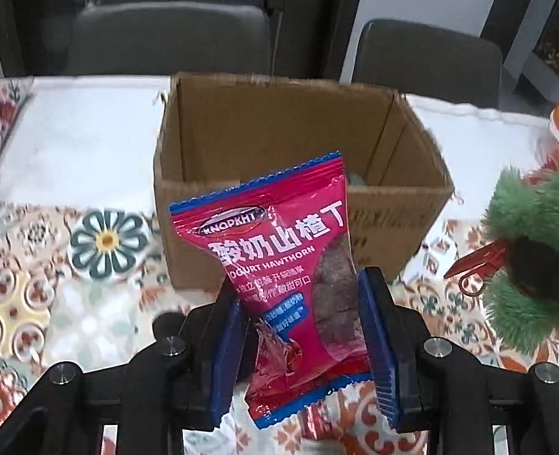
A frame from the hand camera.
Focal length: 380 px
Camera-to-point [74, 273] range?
~35.5 cm
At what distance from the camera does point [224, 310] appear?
~9.8 cm
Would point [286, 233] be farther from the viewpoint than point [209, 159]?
no
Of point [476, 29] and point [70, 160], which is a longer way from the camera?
point [476, 29]
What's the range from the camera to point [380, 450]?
~28.7 cm
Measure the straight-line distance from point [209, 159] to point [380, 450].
~34.6 cm
